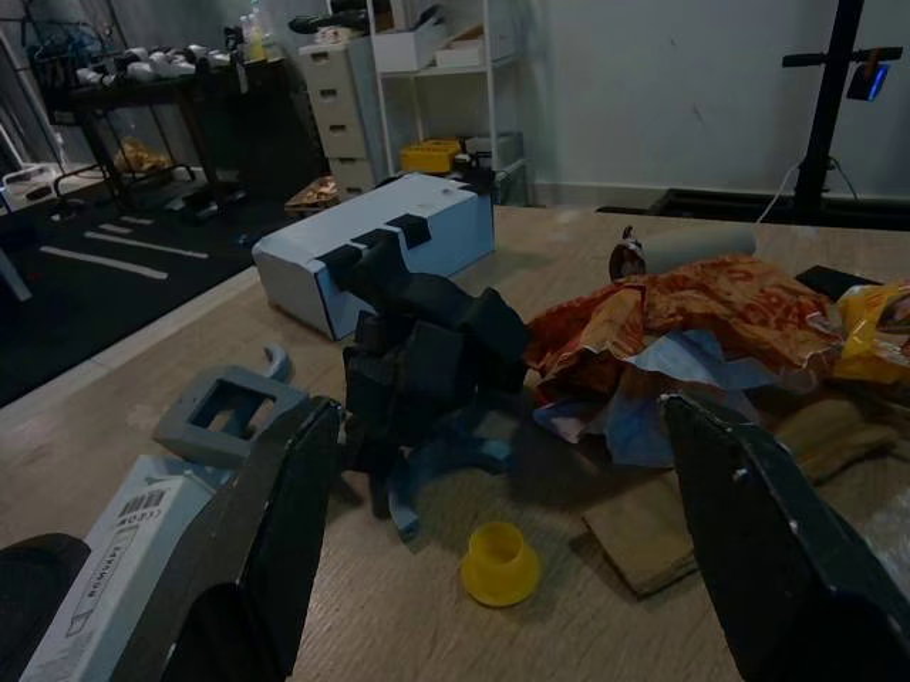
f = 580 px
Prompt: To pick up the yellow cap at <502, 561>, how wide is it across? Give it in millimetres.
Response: roughly 32 millimetres

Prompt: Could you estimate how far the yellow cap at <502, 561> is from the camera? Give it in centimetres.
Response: roughly 23.2 centimetres

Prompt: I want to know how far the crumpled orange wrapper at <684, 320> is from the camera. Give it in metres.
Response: roughly 0.251 metres

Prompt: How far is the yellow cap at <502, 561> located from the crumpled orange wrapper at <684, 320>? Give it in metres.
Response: roughly 0.127 metres

